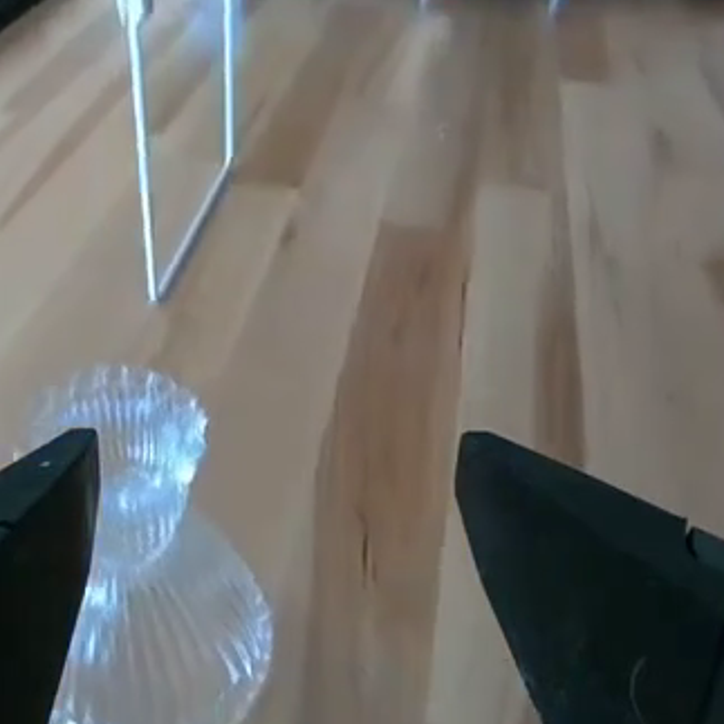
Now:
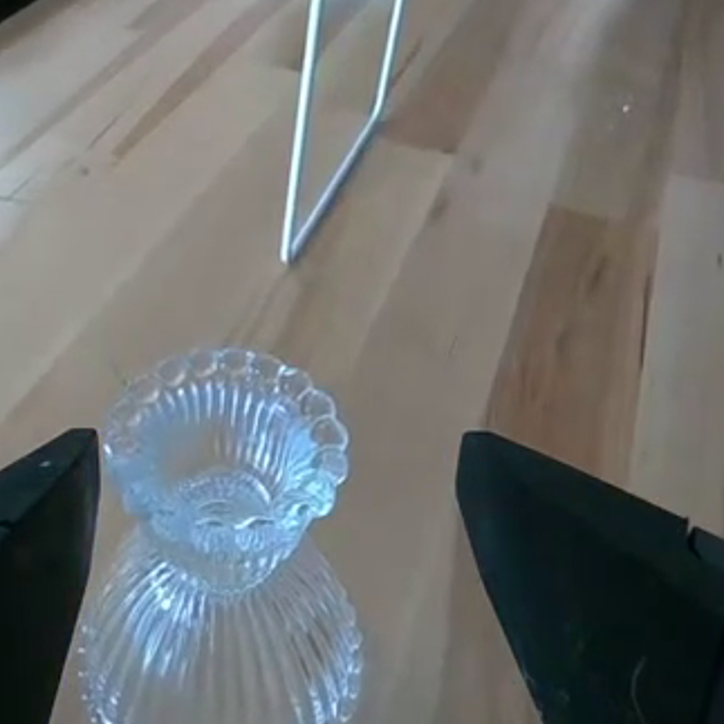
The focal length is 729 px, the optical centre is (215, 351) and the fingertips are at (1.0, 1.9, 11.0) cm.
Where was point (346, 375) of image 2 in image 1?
[213, 380]
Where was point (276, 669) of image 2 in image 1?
[189, 636]
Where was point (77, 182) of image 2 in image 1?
out of view
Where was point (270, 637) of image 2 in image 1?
[178, 606]
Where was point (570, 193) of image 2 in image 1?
[397, 210]
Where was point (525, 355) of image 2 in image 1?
[367, 348]
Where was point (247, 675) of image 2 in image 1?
[163, 644]
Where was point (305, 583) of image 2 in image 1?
[207, 556]
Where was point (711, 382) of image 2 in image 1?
[518, 350]
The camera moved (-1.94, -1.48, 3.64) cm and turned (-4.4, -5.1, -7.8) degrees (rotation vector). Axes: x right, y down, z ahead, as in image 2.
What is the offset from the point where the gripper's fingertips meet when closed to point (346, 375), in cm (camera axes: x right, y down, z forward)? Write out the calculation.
Match in image 1: (213, 380)
Lens distortion: small
With the camera's turn undone = (213, 380) rotated by (4.4, 5.1, 7.8) degrees = (278, 328)
Disparity in x = 278 − 346 = -68 px
Pixels from centre = 278 − 215 = 63 px
Depth = (focal length × move right − pixels from centre × move ahead) ÷ disparity = (729 × (-1.94) − 63 × 3.64) ÷ (-68) = (-1414.26 − 229.32) ÷ (-68) = -1643.58 ÷ (-68) = 24.2 cm
Right of the camera = (x − centre x) × depth ÷ focal length = (346 − 215) × 24.2 ÷ 729 = 4.3 cm
Down from the camera = (y − centre y) × depth ÷ focal length = (375 − 351) × 24.2 ÷ 729 = 0.8 cm
From the fingertips = (right, down, depth) − fingertips = (4.3, 0.8, 24.2) − (1.0, 1.9, 11.0) = (3.3, -1.1, 13.2) cm
Would closing now pinch that exact spot? no
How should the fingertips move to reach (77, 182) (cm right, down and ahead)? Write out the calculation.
Match in image 1: out of view, so can't triangulate
Depth ≈ 32.7 cm
Right of the camera = (x − centre x) × depth ÷ focal length = (77 − 215) × 32.7 ÷ 729 = -6.2 cm
Down from the camera = (y − centre y) × depth ÷ focal length = (182 − 351) × 32.7 ÷ 729 = -7.6 cm
From the fingertips = (right, down, depth) − fingertips = (-6.2, -7.6, 32.7) − (1.0, 1.9, 11.0) = (-7.2, -9.5, 21.7) cm
Would closing now pinch that exact spot? no
